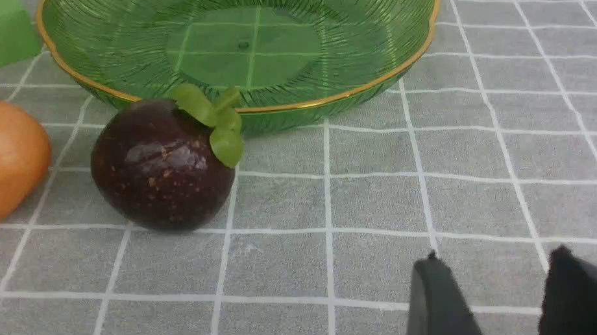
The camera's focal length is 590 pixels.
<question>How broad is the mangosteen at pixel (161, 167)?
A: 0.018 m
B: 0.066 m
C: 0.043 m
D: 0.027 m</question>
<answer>B</answer>
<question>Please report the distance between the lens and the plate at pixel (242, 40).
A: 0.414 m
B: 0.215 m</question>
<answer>A</answer>
